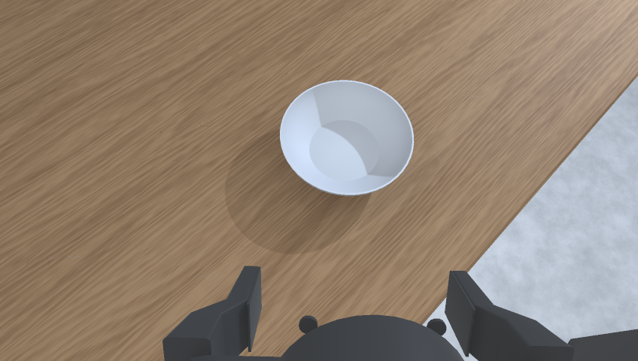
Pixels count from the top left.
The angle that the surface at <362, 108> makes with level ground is 41 deg.
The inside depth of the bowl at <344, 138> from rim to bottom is 2 centimetres.
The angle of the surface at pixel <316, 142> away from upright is 90 deg.
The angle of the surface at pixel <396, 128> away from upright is 42 deg.
